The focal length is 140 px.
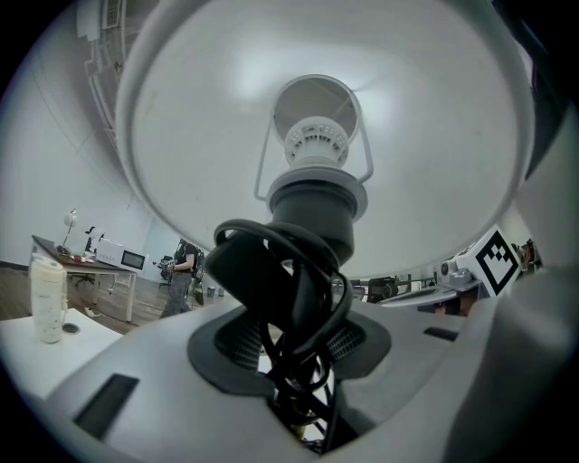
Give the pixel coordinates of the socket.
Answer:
(312,203)

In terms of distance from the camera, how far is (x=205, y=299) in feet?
11.081

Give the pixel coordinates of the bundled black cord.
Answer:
(338, 318)
